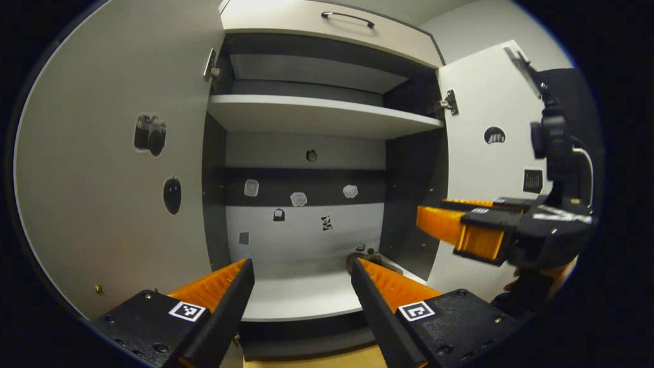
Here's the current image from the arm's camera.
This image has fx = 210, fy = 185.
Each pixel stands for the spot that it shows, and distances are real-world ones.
From point (x=396, y=153) to point (x=253, y=194) it is 17 in.
In this photo, of point (x=396, y=153) and point (x=165, y=226), the one closer to the camera is point (x=165, y=226).
The Euclidean distance from point (x=271, y=111) to point (x=358, y=47) measures 9 in.
Point (x=358, y=47) lies at roughly 12 in from the camera.
Weighing point (x=253, y=194) against point (x=212, y=85) for camera distance, the nearer is point (x=212, y=85).
